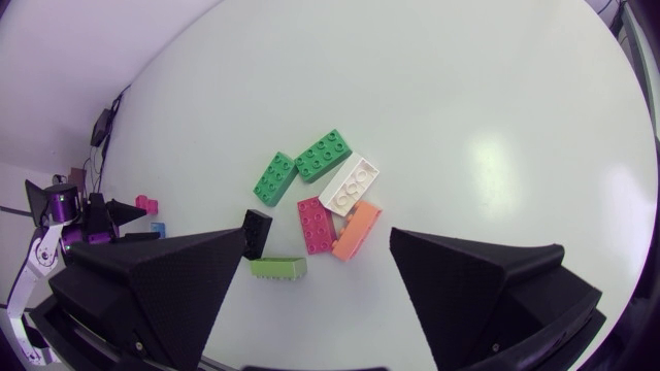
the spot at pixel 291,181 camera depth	29cm
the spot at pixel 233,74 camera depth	38cm
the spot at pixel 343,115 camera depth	28cm
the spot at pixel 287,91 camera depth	33cm
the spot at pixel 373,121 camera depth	27cm
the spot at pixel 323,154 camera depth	26cm
